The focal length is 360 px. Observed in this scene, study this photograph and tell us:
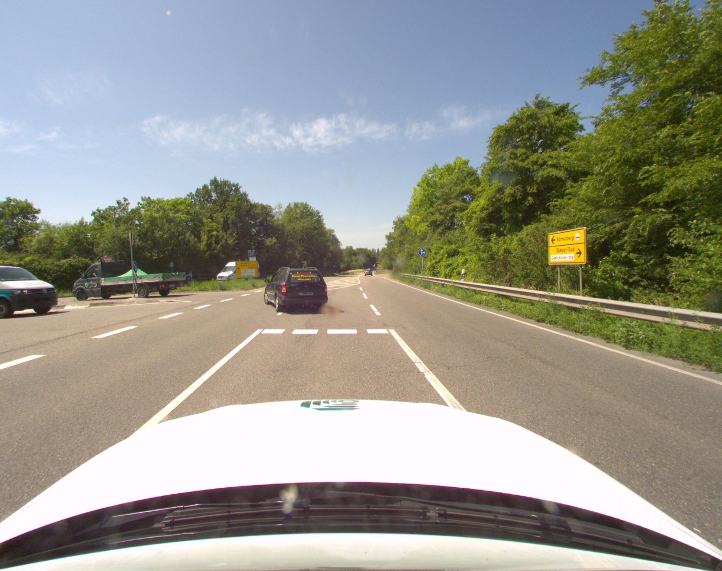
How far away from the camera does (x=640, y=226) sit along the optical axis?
10150mm

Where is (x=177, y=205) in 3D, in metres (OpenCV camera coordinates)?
(-24.42, -10.34, 44.56)

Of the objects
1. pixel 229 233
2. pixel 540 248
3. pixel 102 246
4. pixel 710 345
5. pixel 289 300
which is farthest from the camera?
pixel 229 233

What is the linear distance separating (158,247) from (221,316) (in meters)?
32.4

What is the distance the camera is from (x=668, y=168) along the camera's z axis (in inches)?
350

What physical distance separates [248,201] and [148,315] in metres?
48.8

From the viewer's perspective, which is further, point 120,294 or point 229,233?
point 229,233

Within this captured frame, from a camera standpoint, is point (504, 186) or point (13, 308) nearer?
point (13, 308)

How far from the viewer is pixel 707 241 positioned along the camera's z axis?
8.17 metres

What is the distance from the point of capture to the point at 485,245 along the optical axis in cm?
1926

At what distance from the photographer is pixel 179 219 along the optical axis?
4144cm

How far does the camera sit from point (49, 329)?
27.7ft

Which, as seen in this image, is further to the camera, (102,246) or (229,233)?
(229,233)

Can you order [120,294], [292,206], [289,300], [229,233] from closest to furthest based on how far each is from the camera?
[289,300]
[120,294]
[229,233]
[292,206]

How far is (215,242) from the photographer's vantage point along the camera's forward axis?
46.5 metres

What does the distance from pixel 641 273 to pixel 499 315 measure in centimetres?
412

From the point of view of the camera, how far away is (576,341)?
24.6ft

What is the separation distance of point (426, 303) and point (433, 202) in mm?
26920

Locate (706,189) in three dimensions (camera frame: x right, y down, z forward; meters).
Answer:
(7.45, -2.09, 8.55)

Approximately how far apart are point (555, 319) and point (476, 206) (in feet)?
48.5

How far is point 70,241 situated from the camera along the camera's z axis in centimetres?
3188

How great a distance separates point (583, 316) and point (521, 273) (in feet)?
23.3

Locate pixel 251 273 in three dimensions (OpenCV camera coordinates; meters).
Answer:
(-9.64, -1.06, 30.22)
